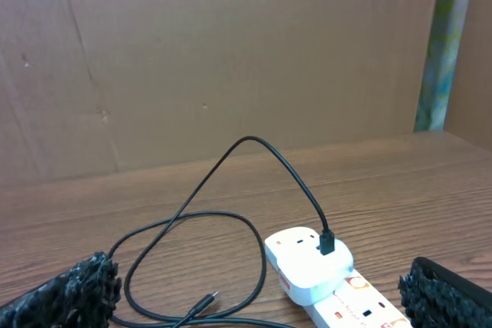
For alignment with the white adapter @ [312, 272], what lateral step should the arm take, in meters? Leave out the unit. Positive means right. 0.040
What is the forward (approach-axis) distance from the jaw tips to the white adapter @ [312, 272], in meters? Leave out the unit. 0.127
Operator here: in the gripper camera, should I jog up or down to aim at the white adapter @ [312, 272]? down
